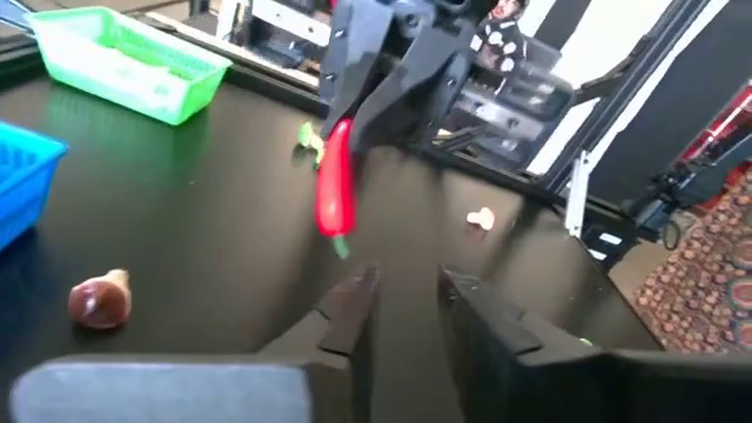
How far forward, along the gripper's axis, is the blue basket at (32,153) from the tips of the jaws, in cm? 12.7 cm from the fingertips.
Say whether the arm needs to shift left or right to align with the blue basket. Should be left.
